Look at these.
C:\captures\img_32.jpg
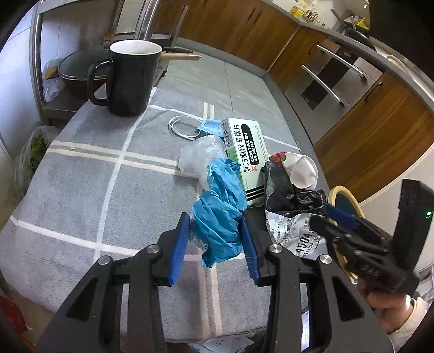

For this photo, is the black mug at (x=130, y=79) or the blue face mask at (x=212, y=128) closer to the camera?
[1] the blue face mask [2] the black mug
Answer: [2]
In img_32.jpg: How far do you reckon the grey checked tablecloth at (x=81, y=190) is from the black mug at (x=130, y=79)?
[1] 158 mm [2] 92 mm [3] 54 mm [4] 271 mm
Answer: [1]
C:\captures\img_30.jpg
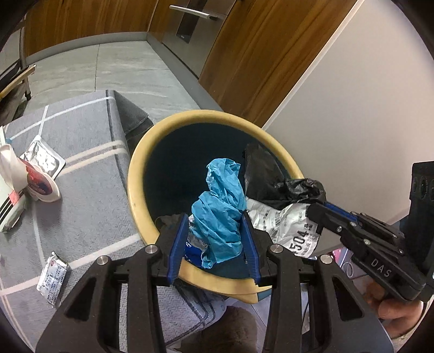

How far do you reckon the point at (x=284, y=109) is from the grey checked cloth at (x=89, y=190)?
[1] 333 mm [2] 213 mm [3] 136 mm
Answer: [1]
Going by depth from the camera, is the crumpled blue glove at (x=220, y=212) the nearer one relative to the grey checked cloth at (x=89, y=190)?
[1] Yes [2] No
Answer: [1]
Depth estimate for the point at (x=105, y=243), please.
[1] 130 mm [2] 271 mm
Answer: [1]
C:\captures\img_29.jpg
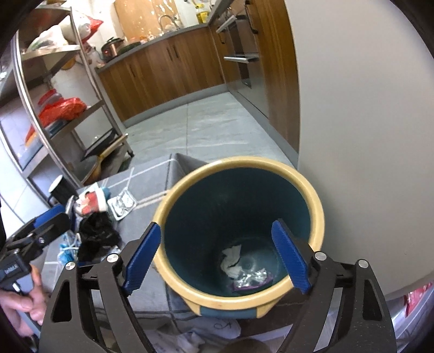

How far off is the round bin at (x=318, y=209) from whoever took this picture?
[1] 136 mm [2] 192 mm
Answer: [2]
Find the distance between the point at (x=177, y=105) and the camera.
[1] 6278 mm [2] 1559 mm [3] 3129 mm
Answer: [2]
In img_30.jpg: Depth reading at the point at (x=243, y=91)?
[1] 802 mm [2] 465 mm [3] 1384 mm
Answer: [2]
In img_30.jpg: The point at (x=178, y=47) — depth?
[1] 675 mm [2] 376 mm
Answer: [1]
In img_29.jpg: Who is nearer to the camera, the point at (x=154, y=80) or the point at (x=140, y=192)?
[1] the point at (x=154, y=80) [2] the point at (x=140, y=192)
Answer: [2]
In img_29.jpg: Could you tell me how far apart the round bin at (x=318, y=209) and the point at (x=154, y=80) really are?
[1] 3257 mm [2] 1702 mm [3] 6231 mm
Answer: [2]
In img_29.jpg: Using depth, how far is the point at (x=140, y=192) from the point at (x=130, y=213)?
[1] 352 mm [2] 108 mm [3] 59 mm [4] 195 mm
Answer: [3]
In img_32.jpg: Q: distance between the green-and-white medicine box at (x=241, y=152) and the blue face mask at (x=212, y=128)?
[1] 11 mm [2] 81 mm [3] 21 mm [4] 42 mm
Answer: [2]
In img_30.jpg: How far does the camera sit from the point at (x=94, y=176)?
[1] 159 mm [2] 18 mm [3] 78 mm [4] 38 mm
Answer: [1]
